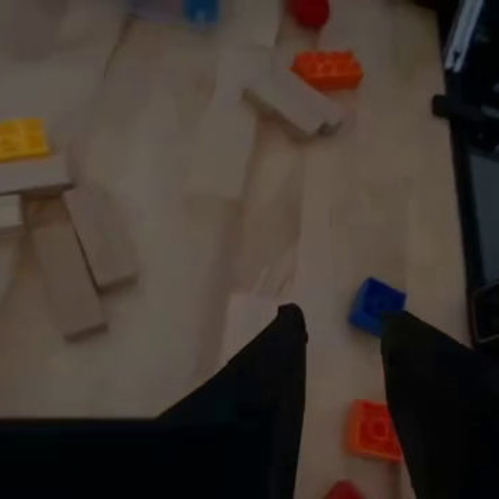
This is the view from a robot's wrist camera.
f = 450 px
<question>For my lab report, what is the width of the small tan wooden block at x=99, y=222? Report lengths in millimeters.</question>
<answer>30 mm</answer>
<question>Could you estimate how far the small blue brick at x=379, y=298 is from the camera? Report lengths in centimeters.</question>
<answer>32.6 cm</answer>
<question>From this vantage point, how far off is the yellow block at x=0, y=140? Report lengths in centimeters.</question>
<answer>30.2 cm</answer>
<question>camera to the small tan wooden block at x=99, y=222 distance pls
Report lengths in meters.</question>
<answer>0.302 m</answer>
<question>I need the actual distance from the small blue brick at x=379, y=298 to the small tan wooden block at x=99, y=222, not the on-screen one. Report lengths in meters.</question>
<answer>0.201 m</answer>
